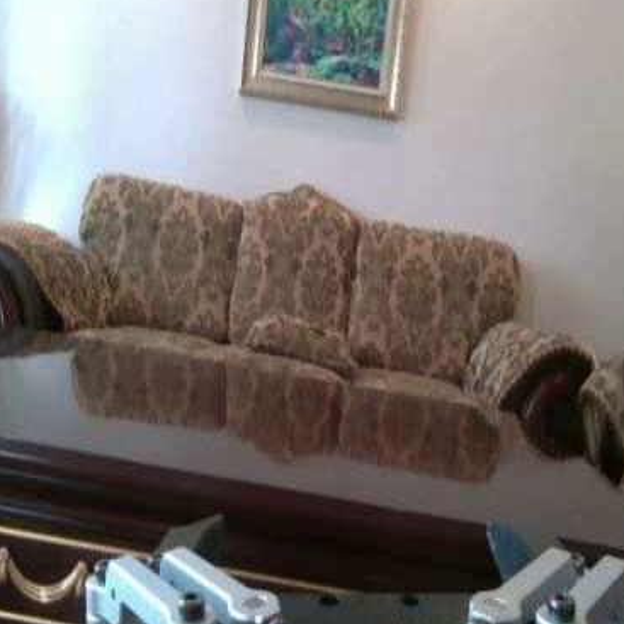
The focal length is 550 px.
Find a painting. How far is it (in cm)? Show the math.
Location: (329, 14)
Edges: (248, 13), (407, 28)
Size in pixels = sqrt((407 - 248)^2 + (28 - 13)^2) = 160 px
Actual size: about 80.1 cm
Distance = focal length * actual size / size in pixels = 550 * 80.1 / 160 = 275.3 cm
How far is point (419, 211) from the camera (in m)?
2.831
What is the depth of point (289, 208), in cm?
259.0
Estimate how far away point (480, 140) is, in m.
2.801
